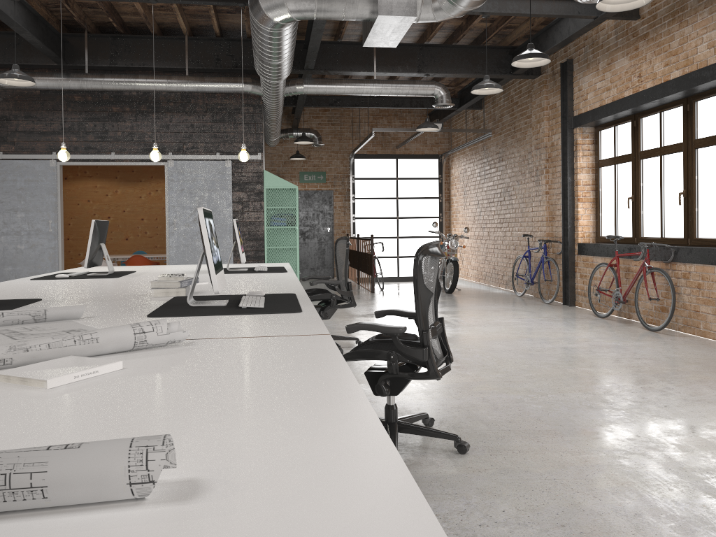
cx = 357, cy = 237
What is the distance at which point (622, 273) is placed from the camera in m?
7.72

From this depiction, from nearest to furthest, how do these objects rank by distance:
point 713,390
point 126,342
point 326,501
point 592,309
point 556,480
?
1. point 326,501
2. point 126,342
3. point 556,480
4. point 713,390
5. point 592,309

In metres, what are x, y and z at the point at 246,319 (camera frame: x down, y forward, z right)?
(0.35, 2.63, -0.47)

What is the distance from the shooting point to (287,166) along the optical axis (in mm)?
14625

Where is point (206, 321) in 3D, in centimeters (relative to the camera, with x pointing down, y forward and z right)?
(35, 256, -63)

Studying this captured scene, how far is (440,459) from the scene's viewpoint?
3.06 meters

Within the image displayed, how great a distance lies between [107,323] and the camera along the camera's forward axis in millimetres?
2557

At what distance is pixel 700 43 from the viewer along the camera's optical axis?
246 inches

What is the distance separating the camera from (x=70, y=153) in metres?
9.17

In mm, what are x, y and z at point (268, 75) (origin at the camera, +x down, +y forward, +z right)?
(-1945, 7438, -1071)

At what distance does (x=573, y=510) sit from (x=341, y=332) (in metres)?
4.55

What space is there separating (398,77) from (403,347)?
31.7 ft

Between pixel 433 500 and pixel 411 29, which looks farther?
pixel 411 29

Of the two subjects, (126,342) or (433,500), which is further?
(433,500)

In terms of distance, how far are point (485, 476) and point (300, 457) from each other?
209 cm

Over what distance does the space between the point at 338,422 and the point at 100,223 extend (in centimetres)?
481

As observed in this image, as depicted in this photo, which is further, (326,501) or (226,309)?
(226,309)

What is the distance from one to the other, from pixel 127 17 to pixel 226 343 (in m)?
8.19

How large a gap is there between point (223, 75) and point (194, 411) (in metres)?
8.83

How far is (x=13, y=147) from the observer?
9.06 metres

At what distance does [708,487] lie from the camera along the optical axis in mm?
2704

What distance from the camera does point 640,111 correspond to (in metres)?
7.67

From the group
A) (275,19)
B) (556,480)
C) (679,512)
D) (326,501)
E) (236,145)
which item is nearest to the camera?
(326,501)
